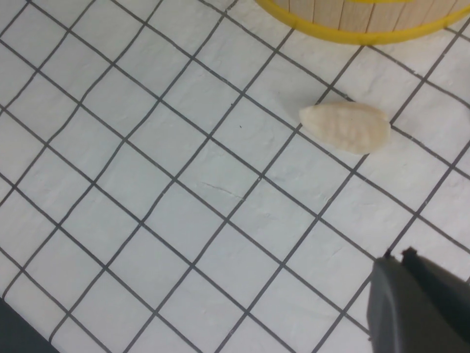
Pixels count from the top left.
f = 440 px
Query: How long is the ridged dumpling from one end to the other?
Result: Roughly 5.9 cm
Query: Find the true width of the ridged dumpling.
Result: Roughly 3.3 cm
Query: what is distance of the ridged dumpling to the camera
Result: Roughly 29.2 cm
